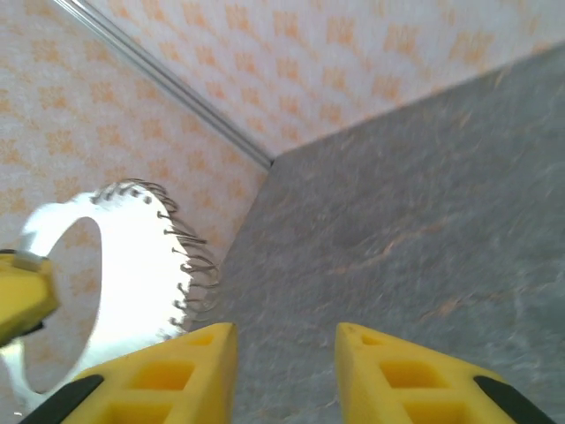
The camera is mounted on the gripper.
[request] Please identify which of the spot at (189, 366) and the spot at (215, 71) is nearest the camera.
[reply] The spot at (189, 366).
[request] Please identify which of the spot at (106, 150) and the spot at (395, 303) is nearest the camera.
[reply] The spot at (395, 303).
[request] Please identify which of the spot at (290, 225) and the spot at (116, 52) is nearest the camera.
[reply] The spot at (290, 225).
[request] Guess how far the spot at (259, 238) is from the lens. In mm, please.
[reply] 717mm.
